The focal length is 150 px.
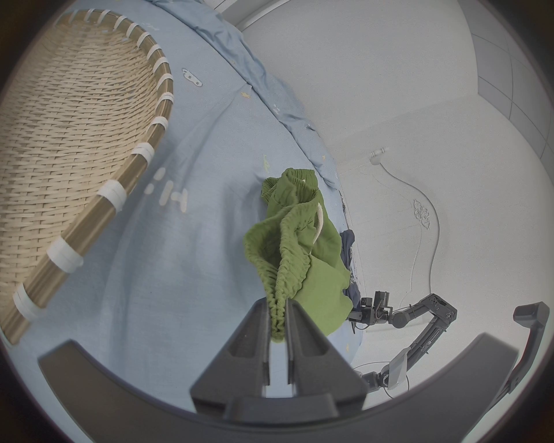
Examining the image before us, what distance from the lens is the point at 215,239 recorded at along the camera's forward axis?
0.158 meters

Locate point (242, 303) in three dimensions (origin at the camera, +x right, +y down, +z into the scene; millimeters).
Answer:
(-41, 96, 161)

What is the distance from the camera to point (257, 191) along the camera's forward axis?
254 mm

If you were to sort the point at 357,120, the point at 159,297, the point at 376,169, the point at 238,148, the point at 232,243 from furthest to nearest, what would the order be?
1. the point at 357,120
2. the point at 376,169
3. the point at 238,148
4. the point at 232,243
5. the point at 159,297

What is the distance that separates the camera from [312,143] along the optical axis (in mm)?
669

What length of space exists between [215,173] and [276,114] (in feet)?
1.484

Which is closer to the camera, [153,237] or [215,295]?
[153,237]

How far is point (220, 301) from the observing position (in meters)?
0.140

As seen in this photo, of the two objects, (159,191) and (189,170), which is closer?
(159,191)

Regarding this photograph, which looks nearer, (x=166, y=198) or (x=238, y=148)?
(x=166, y=198)

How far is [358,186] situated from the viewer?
116.1cm

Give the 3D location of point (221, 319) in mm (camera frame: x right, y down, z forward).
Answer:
(-57, 101, 133)

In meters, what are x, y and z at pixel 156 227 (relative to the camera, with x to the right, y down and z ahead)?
(-0.103, 0.005, 0.107)

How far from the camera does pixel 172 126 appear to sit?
0.453ft

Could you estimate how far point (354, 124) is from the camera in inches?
55.99

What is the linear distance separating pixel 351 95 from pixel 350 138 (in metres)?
0.486

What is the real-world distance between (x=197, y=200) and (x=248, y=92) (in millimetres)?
419

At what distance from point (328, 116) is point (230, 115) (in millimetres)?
1598

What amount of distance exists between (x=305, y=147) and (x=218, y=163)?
558 mm

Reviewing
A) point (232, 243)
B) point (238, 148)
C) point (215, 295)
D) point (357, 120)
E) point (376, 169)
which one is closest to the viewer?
point (215, 295)

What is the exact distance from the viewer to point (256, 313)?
73 millimetres

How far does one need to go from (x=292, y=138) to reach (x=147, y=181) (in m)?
0.586

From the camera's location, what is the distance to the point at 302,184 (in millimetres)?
161
